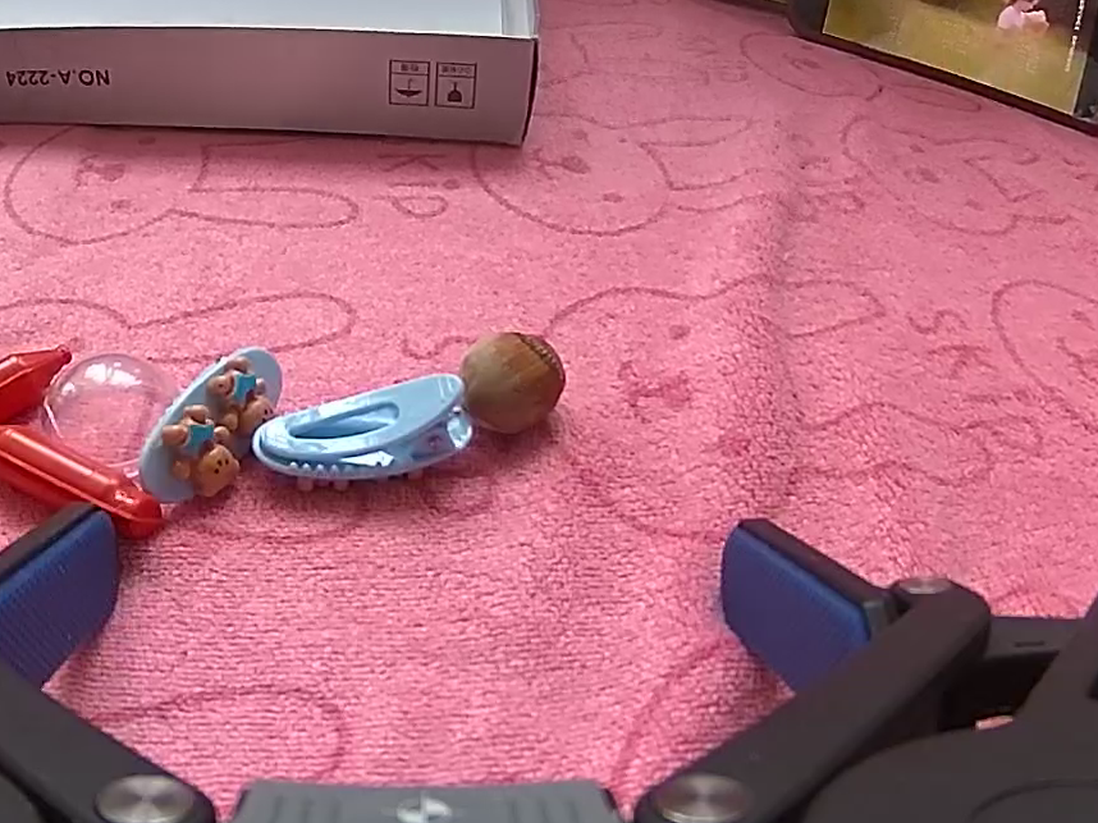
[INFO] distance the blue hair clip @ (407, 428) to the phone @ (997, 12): 0.36 metres
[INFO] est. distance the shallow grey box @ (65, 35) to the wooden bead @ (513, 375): 0.19 metres
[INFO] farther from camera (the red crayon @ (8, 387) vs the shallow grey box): The shallow grey box
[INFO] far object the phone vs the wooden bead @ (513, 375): The phone
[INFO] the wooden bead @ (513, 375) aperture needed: 0.02 metres
